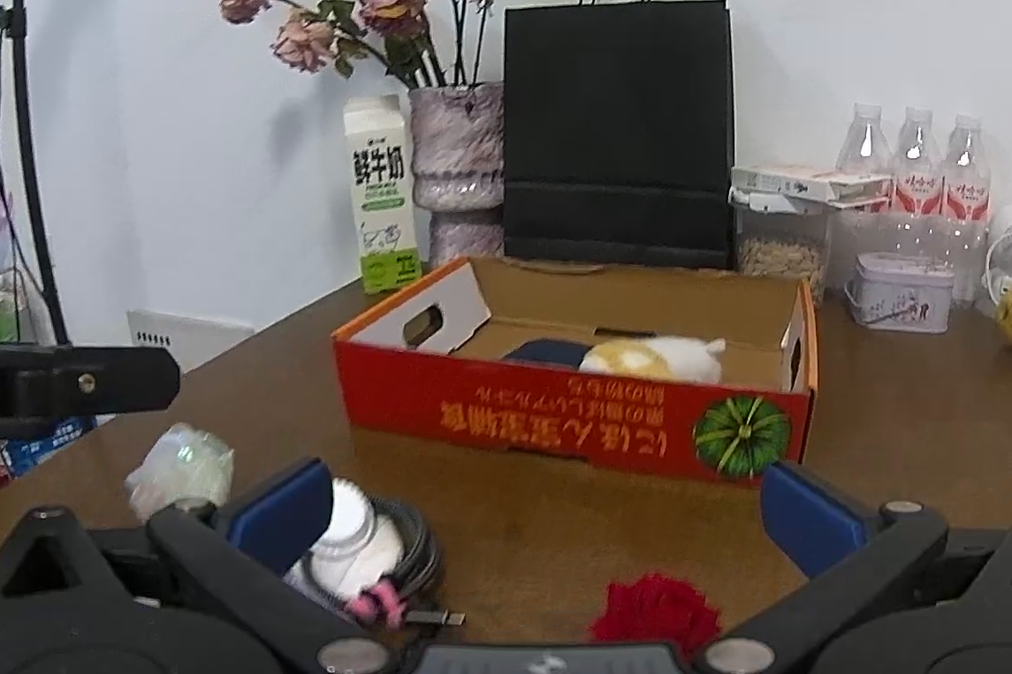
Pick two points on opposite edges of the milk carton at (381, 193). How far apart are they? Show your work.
Physical span: about 6.9 cm
Edge pixels: (353, 197), (410, 190)
Apparent span = sqrt((410 - 353)^2 + (197 - 190)^2) = 57 px
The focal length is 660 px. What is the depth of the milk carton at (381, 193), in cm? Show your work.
Distance from the camera = focal length * physical span / apparent span = 660 * 6.9 / 57 = 79.9 cm
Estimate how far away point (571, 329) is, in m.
0.639
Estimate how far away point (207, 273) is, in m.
1.127
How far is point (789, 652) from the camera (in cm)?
5.7
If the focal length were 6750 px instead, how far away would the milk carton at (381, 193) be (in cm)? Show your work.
Distance from the camera = focal length * physical span / apparent span = 6750 * 6.9 / 57 = 817.1 cm
